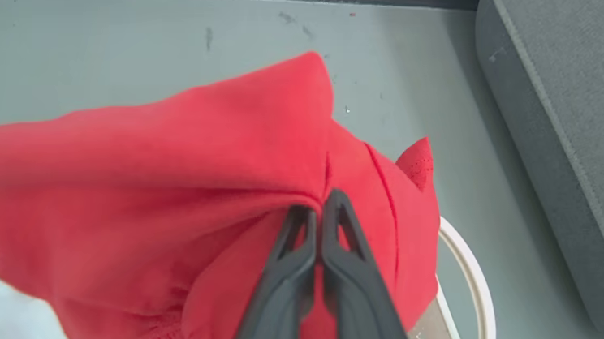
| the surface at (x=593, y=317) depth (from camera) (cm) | 43.9 |
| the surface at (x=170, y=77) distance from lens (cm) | 42.4 |
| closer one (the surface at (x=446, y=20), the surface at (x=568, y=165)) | surface at (x=568, y=165) |
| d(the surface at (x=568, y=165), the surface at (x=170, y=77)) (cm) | 45.3 |
